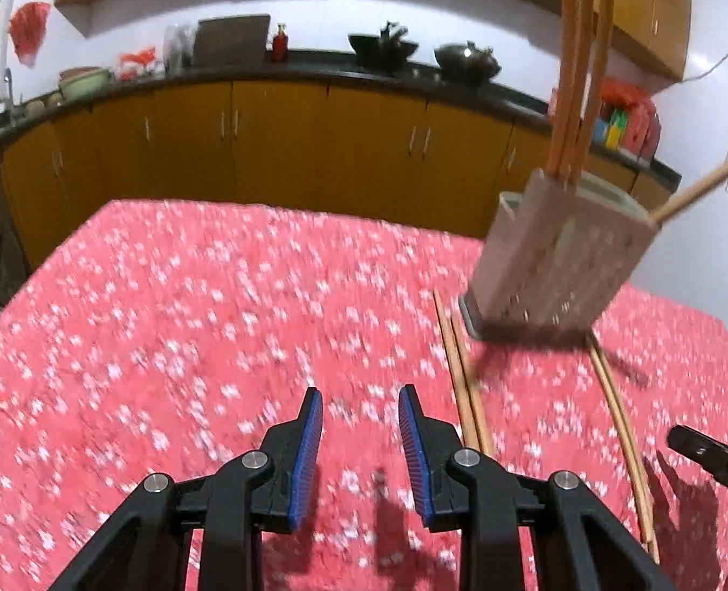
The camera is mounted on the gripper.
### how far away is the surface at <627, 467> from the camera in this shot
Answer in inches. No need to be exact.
~7 in.

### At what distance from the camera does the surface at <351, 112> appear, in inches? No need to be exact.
~45 in.

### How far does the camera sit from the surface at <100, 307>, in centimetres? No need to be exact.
~22 cm.

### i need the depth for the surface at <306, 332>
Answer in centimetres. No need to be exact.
~24 cm.

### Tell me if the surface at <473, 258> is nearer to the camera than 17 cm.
No.

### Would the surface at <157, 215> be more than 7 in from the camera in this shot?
Yes.

